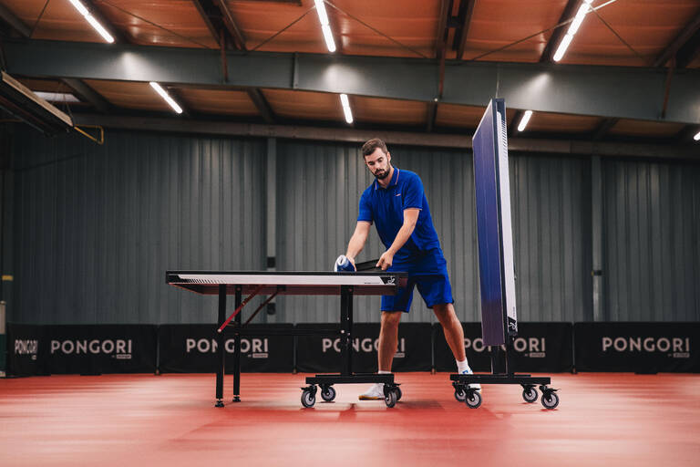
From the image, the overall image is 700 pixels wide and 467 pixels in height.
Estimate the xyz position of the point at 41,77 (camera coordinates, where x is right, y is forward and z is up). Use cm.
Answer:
(-517, 1147, 262)

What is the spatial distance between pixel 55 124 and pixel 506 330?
10085 millimetres

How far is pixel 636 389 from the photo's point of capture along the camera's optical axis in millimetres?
6641

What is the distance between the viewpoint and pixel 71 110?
1434 centimetres

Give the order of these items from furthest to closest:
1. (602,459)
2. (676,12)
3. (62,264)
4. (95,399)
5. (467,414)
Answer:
(62,264) → (676,12) → (95,399) → (467,414) → (602,459)

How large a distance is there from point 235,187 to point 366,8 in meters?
5.74

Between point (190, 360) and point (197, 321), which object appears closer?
point (190, 360)

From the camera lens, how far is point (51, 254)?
1396 cm

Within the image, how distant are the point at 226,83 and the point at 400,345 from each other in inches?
208

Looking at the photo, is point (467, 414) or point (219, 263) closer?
point (467, 414)

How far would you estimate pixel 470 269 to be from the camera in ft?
47.6

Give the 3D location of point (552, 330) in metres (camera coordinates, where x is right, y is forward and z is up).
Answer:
(2.97, 10.02, -1.42)

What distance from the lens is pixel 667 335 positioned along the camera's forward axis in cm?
1008

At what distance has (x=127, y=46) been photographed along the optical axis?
11.4 meters

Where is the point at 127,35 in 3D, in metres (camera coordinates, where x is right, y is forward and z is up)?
(-3.66, 11.25, 3.26)

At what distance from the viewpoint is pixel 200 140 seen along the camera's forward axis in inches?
572

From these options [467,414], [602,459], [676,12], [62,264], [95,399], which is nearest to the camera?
[602,459]

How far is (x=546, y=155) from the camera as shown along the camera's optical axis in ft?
48.7

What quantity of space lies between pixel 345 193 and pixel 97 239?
5.22 m

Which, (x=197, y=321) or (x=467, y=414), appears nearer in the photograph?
(x=467, y=414)

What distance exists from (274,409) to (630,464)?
2375 mm

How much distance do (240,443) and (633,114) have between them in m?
10.5

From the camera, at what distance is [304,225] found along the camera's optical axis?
572 inches
